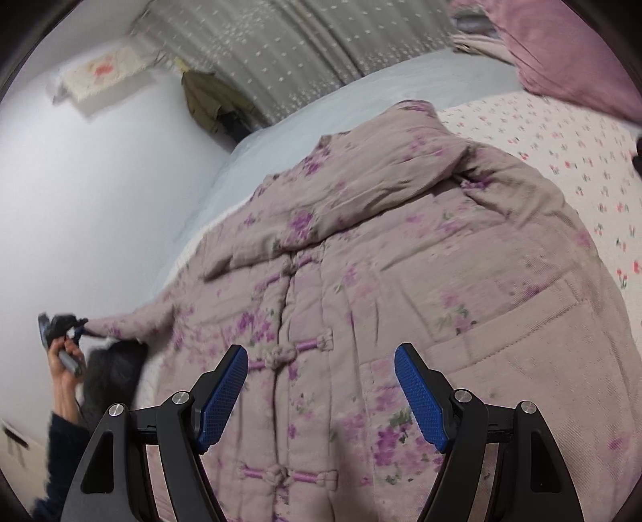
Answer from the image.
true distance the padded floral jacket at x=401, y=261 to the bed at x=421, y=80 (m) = 0.70
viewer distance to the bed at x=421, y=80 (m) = 0.51
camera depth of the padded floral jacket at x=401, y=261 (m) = 0.20
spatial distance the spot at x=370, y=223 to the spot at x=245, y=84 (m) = 2.42
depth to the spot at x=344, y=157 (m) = 0.31
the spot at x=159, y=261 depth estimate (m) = 1.43
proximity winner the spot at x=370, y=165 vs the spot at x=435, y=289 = spot at x=435, y=289
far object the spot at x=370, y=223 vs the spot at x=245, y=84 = spot at x=245, y=84
